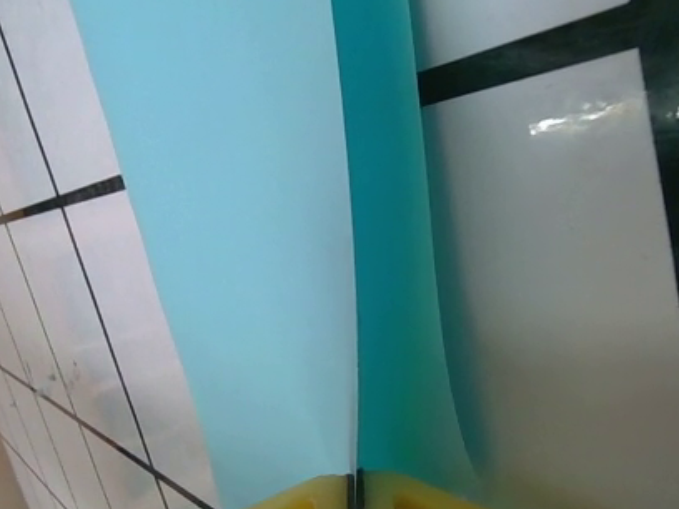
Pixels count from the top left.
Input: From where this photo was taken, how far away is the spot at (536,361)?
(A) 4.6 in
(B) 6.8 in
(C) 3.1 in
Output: (C)
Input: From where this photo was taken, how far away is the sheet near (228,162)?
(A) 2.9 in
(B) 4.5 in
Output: (B)
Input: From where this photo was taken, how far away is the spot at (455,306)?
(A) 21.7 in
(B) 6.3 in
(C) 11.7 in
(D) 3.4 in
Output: (D)
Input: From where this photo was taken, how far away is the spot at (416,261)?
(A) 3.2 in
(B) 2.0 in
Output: (A)
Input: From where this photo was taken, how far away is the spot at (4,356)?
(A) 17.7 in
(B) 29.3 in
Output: (A)
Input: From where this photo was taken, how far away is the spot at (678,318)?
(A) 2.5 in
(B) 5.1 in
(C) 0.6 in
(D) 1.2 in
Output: (A)
